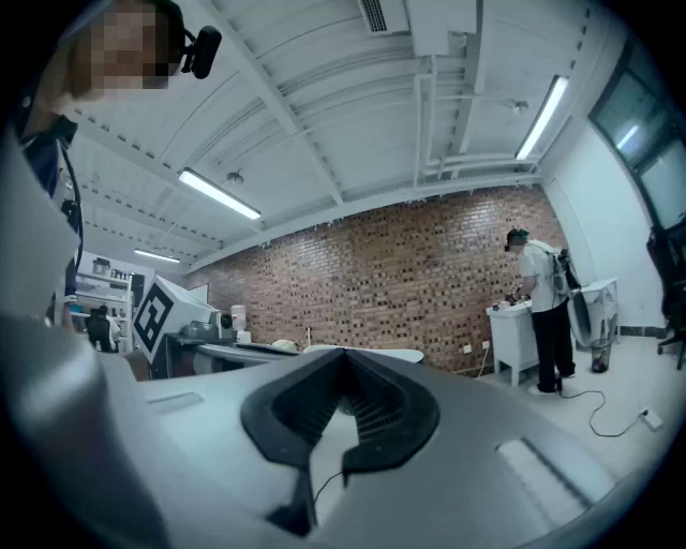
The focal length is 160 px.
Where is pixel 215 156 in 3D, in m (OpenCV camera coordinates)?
(-1.552, -1.342, 1.359)

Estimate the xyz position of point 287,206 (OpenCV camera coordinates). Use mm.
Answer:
(-1034, -1096, 2618)

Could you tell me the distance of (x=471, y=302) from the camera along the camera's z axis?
5.299ft

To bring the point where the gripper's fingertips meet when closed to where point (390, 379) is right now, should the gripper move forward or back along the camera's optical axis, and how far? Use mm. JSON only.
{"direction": "back", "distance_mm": 41}

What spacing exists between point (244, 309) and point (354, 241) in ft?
7.07

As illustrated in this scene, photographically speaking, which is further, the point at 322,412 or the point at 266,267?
the point at 266,267

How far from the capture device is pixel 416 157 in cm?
147.8

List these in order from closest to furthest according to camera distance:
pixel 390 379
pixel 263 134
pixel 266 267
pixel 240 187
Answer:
pixel 390 379 → pixel 263 134 → pixel 240 187 → pixel 266 267

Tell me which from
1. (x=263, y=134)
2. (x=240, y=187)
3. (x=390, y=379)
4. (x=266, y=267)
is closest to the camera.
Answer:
(x=390, y=379)

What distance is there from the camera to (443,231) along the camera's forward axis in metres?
1.88

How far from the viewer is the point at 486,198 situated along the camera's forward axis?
1.75 meters

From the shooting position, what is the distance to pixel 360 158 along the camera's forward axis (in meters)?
1.84

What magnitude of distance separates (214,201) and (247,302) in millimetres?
1810

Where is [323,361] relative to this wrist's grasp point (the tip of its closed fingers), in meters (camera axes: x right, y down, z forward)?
(-0.008, 0.003, -0.017)

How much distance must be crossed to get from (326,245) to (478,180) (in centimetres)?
240.8

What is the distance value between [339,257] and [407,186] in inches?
58.69

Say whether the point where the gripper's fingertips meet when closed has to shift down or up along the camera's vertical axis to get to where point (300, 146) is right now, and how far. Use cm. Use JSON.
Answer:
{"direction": "up", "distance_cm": 129.6}

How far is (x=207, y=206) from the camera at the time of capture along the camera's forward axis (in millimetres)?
2096

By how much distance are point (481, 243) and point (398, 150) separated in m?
1.59

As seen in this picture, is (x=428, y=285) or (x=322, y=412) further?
(x=428, y=285)

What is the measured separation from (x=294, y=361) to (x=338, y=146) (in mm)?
2162

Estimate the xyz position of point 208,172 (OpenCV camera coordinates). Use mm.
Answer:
(-1800, -1262, 1520)

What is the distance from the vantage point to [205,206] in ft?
6.82

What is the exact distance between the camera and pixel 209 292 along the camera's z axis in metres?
3.14

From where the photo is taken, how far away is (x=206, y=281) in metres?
3.27

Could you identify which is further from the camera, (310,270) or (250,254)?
(250,254)

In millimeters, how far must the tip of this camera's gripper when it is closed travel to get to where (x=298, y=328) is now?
2401
